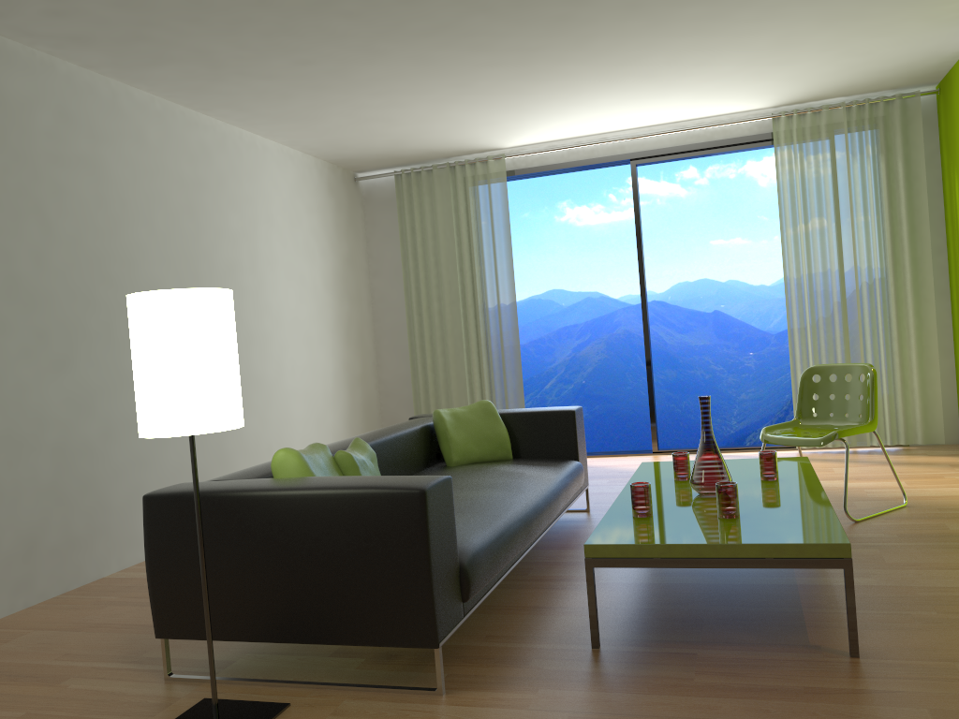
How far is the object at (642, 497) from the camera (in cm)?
308.1
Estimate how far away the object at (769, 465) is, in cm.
358.0
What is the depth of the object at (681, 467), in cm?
374.5
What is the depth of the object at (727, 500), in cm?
295.2
